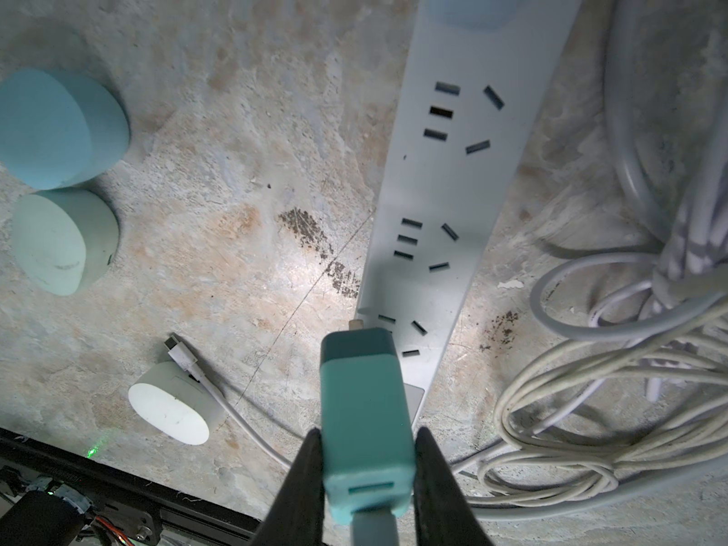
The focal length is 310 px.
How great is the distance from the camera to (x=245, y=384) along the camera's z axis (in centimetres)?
21.3

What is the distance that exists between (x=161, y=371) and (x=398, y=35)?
0.737ft

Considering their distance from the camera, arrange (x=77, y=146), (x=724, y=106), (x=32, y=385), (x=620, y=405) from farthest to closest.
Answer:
(x=32, y=385)
(x=620, y=405)
(x=77, y=146)
(x=724, y=106)

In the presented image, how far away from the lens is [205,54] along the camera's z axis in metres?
0.13

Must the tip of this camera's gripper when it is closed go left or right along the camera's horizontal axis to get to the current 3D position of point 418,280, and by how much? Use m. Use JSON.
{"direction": "right", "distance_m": 0.021}

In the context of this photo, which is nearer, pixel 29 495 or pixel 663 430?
pixel 663 430

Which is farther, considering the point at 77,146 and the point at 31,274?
the point at 31,274

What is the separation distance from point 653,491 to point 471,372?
0.455 feet

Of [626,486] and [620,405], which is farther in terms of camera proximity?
[626,486]

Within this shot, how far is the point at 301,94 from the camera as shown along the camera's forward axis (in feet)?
0.42

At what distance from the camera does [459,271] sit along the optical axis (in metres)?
0.12

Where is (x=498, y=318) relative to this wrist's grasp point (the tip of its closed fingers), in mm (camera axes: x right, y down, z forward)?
(69, -28, 64)

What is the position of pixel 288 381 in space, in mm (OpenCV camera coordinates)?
(-50, 67, 204)

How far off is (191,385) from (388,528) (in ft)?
0.58

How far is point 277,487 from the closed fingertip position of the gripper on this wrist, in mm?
220

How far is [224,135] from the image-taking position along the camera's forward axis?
143 mm

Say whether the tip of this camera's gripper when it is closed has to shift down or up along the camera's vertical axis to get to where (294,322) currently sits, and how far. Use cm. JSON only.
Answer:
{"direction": "up", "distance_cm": 2.3}

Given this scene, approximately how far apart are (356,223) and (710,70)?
0.451 feet

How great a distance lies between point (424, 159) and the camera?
10.4 cm

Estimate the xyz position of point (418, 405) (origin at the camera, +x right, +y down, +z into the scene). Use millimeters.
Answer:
(27, 61, 152)

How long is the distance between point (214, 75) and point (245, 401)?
189 millimetres

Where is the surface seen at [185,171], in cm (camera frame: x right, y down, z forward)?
(-9.0, -4.8, 15.4)

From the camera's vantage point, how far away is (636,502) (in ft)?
0.65

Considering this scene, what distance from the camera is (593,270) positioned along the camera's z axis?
0.461 ft

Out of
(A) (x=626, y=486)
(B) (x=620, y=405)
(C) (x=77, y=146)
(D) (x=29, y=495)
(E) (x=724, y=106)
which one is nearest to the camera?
(E) (x=724, y=106)

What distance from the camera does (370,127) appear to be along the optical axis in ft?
0.43

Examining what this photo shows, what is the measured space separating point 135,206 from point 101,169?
0.074 feet
